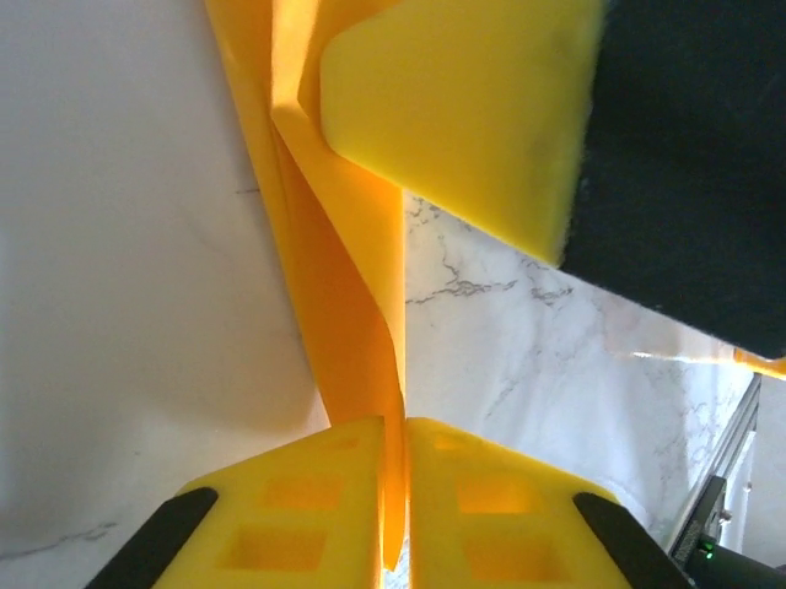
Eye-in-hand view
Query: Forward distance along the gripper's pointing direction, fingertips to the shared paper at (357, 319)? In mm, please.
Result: 6 millimetres
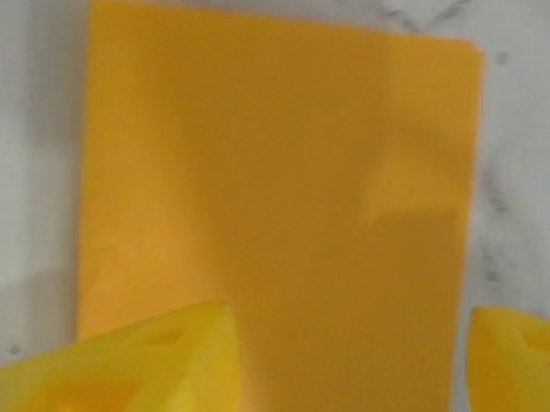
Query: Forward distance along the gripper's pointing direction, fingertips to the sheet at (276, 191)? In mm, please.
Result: 39 millimetres
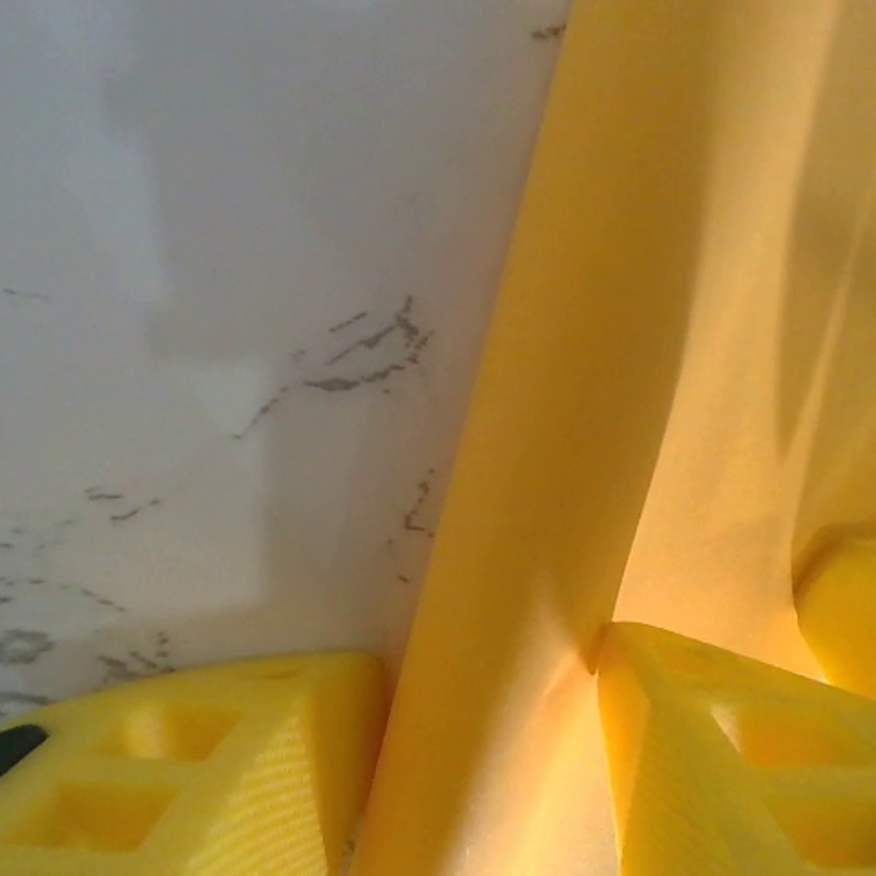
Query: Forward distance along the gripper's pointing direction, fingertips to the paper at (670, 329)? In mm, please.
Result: 7 millimetres
